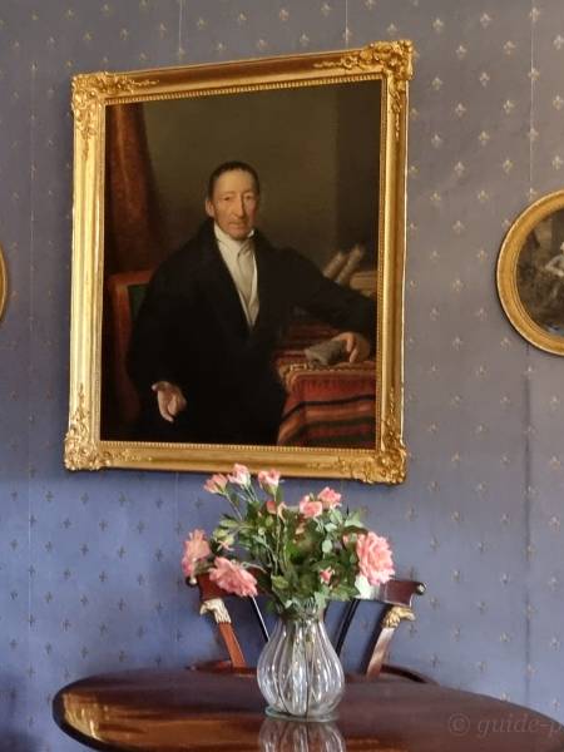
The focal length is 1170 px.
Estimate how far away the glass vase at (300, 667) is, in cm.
305.7
